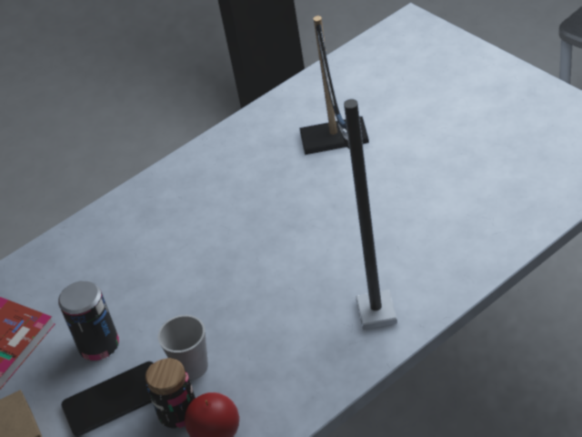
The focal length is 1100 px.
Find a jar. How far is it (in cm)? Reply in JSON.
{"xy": [169, 391], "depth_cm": 154.2}
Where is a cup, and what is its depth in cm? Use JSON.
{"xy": [185, 338], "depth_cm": 167.5}
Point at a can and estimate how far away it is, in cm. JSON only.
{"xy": [88, 320], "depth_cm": 164.6}
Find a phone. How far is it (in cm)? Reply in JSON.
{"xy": [107, 401], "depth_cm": 164.8}
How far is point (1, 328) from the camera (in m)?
1.766
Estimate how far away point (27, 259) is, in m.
1.899
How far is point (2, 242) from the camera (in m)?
3.052
